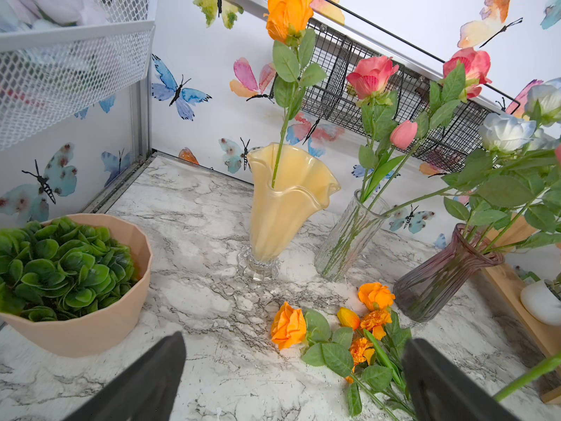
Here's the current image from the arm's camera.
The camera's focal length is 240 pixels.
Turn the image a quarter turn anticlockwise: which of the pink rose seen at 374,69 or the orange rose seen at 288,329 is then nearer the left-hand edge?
the pink rose

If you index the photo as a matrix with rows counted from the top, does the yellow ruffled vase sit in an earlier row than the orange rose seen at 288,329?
yes

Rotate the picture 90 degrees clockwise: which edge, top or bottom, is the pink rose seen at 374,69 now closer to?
bottom

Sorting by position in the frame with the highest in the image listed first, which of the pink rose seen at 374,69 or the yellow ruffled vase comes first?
the pink rose

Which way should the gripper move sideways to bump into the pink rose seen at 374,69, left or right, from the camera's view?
right

